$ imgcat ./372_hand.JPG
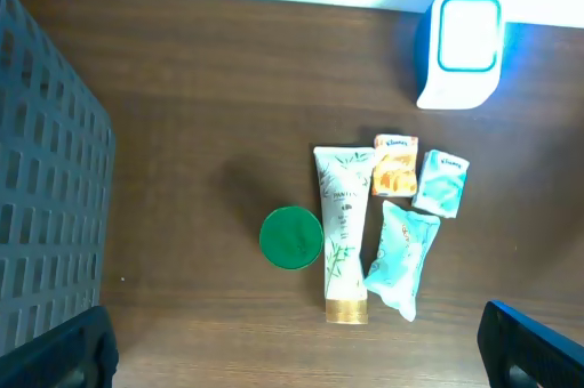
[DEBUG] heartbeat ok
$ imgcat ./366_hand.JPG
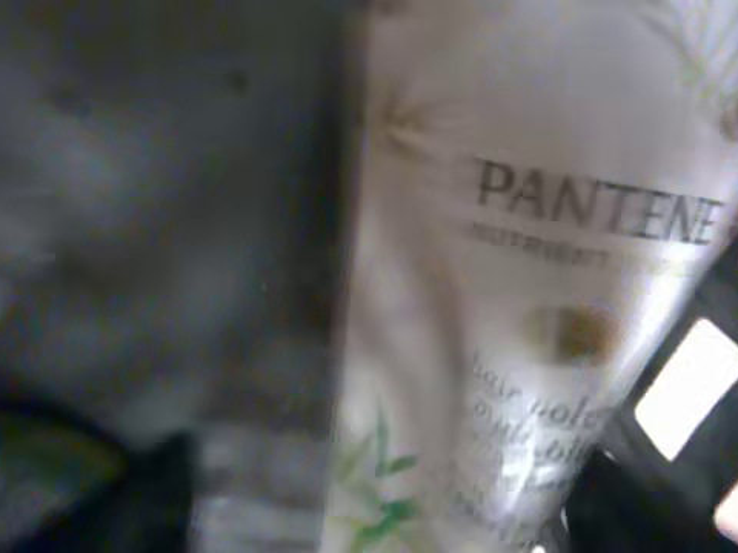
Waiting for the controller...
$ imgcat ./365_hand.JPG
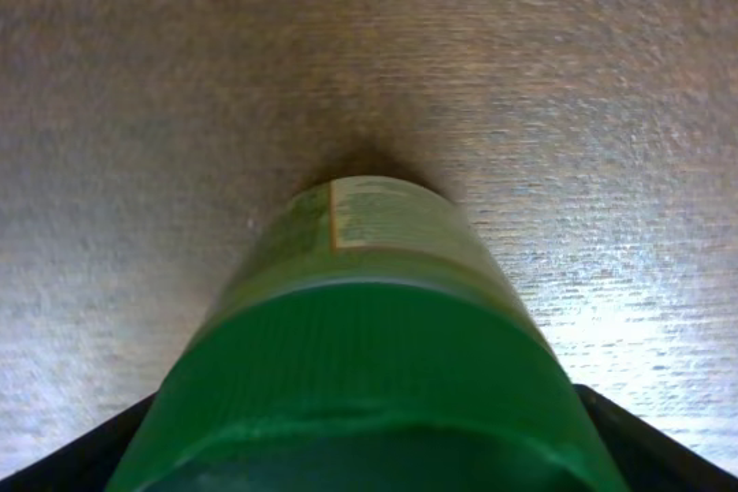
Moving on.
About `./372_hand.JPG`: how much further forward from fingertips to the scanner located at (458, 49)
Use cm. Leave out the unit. 39.8
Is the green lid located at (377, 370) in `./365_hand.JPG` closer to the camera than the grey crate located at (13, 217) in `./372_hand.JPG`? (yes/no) yes
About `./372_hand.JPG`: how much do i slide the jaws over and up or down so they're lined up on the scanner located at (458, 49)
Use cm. right by 18.8, up by 3.3
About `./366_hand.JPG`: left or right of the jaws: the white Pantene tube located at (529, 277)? right
